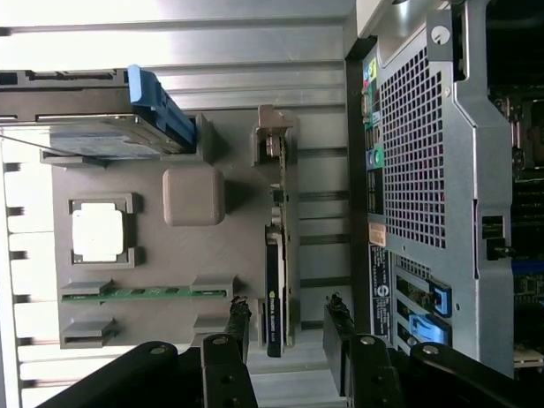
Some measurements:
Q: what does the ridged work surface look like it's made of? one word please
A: metal
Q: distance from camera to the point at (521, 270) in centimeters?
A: The depth at the point at (521, 270) is 30.4 centimeters.
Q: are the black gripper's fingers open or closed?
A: open, with a gap between
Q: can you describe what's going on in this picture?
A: a black gripper is reaching in over a ridged metal work surface. on the left is a grey holder with computer parts slotted into it, including a green circuit stick and a part with a blue end. on the right is a metal computer case with a perforated panel and some stickers.
